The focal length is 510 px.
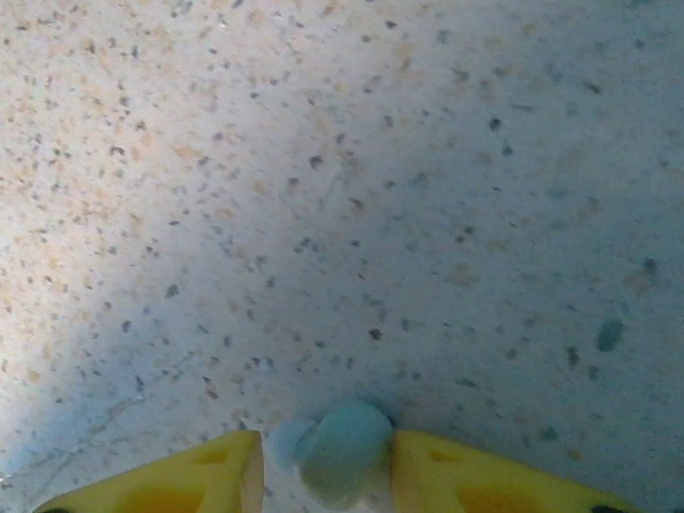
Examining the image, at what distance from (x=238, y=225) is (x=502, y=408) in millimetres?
68

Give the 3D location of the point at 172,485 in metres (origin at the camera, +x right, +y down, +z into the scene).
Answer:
(-0.024, 0.032, 0.069)

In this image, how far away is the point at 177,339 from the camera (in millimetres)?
124

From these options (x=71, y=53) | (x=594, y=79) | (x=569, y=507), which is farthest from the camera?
(x=71, y=53)

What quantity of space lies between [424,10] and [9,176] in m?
0.134

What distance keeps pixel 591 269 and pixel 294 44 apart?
0.076m

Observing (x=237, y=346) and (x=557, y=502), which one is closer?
(x=557, y=502)

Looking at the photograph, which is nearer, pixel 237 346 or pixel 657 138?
pixel 657 138

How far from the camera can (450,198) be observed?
0.317ft

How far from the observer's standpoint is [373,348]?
102 mm

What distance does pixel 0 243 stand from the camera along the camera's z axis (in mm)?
155

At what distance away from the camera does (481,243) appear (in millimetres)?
94

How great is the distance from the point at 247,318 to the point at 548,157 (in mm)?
70

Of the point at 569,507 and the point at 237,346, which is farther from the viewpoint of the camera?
the point at 237,346

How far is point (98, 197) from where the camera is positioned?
13.7cm

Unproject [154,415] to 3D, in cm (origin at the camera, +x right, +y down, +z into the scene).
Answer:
(-4.8, 4.1, 12.6)

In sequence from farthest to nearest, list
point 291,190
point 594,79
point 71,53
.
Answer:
point 71,53
point 291,190
point 594,79

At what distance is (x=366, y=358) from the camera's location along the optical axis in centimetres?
10.3

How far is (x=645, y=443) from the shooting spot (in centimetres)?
8.2

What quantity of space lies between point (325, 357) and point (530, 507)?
0.050 meters

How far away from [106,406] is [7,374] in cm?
4.6

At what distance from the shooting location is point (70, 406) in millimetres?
140

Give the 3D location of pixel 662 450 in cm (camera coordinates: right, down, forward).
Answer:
(5.1, 3.1, 8.1)
